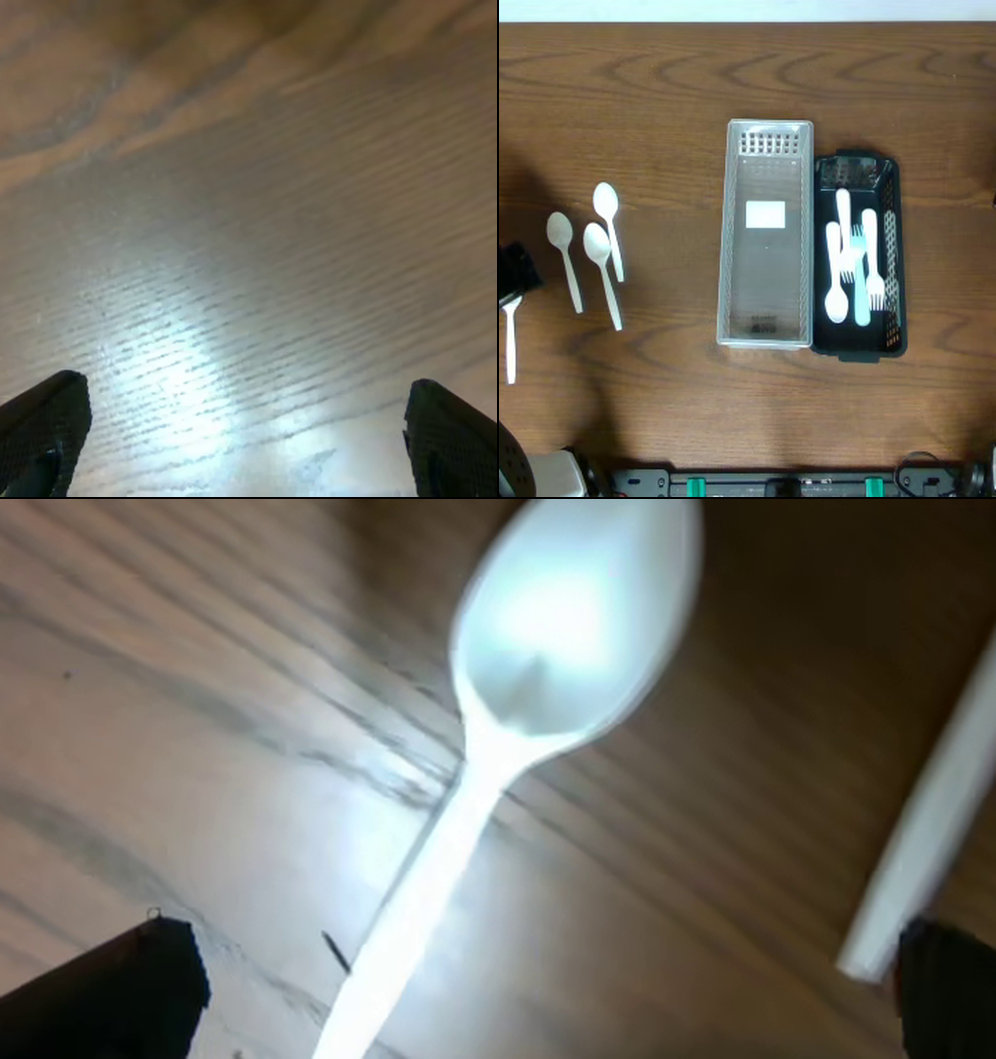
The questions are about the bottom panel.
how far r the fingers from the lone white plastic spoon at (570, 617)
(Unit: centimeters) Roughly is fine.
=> About 7 cm straight-line.
